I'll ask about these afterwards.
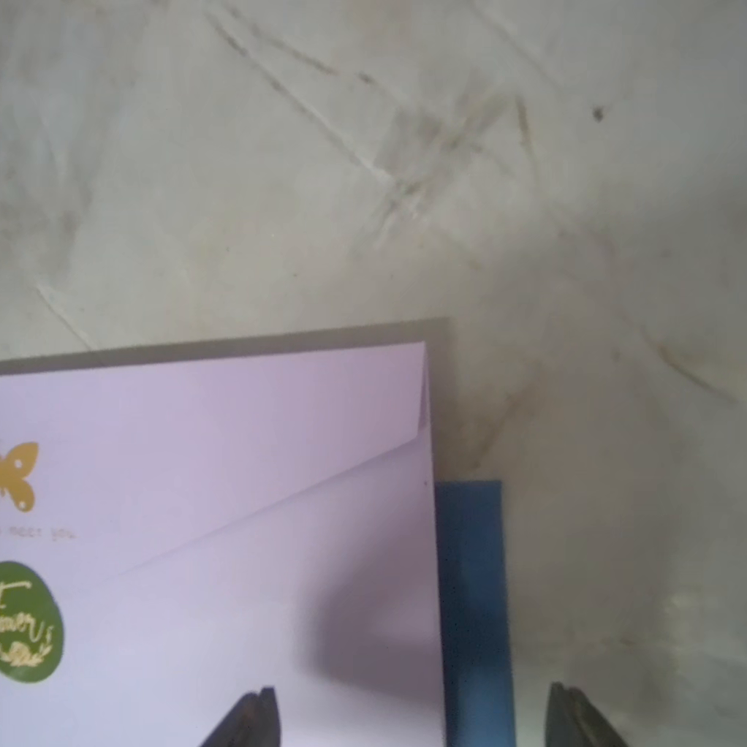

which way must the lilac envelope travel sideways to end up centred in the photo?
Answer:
Right.
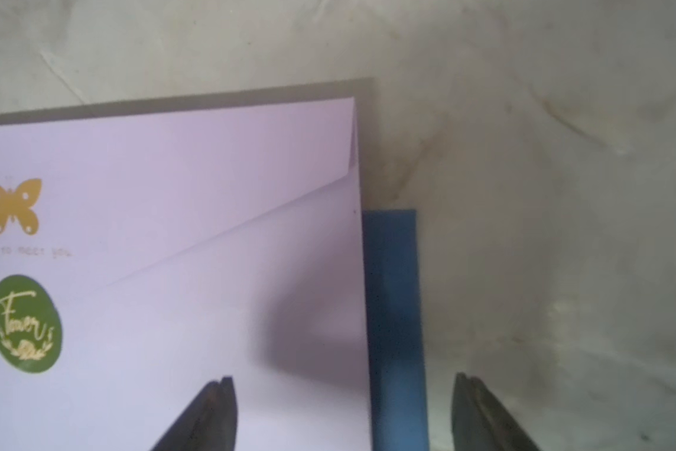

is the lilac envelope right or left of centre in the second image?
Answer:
Left.
